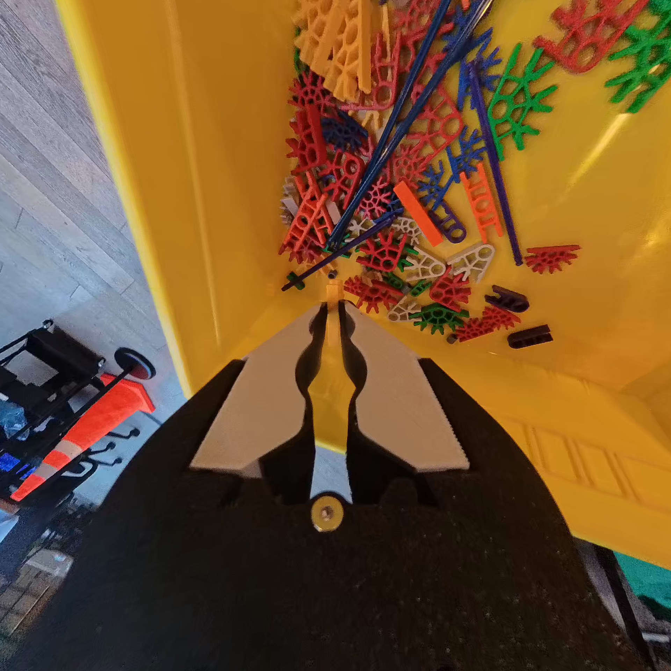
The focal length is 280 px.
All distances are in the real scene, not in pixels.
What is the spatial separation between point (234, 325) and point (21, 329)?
2.544 meters

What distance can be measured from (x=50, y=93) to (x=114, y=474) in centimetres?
377.6

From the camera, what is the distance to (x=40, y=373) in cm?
188.0

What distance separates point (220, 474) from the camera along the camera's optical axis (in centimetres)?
6.3

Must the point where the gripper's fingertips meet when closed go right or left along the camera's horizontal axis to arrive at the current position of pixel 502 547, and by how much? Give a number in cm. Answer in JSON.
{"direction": "right", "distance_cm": 2.9}

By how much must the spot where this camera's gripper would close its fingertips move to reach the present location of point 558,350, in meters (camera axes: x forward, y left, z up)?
(0.032, -0.146, -0.024)

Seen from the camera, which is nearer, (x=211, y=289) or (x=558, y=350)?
(x=211, y=289)

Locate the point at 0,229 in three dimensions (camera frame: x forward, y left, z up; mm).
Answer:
(1254, 1492, 472)

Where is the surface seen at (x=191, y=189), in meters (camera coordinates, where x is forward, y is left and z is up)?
(0.098, 0.050, 0.051)

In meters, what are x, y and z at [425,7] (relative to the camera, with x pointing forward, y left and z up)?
(0.106, -0.034, 0.123)

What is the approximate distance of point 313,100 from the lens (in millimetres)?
131

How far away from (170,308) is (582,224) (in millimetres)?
193

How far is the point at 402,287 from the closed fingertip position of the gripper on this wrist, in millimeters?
55

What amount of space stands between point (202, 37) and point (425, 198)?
0.352 ft

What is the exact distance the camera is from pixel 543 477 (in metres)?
0.146

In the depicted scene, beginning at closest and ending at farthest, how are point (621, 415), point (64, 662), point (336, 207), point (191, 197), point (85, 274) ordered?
point (64, 662) < point (191, 197) < point (336, 207) < point (621, 415) < point (85, 274)

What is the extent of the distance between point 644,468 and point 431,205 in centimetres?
18.7

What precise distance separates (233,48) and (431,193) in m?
0.100

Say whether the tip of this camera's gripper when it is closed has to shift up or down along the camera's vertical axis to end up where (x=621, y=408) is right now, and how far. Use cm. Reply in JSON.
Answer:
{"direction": "down", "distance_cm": 6.2}

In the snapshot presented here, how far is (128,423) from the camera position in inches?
89.51

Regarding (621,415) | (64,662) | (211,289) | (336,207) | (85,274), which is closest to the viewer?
(64,662)

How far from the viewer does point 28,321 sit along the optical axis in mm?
1714

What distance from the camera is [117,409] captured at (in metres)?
1.788

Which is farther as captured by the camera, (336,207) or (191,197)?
(336,207)

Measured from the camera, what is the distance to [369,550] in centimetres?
4.7

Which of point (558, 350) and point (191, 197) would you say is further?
point (558, 350)

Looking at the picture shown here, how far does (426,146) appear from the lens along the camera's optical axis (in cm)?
13.4
